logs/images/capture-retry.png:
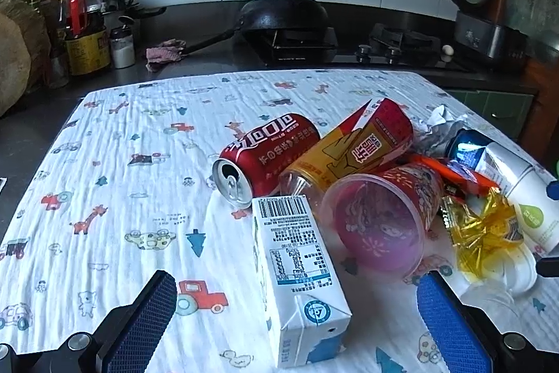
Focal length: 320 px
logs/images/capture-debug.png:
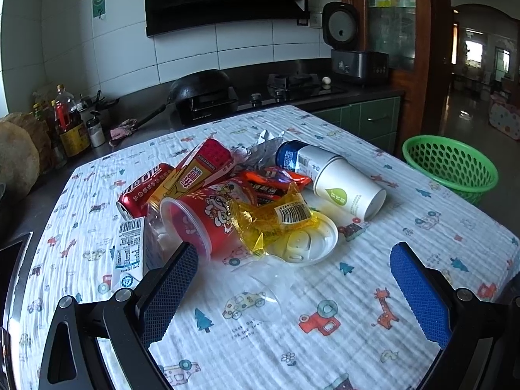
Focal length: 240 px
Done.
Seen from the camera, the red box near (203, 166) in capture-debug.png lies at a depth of 0.32 m.
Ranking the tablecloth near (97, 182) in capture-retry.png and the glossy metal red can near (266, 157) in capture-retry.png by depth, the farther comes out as the tablecloth.
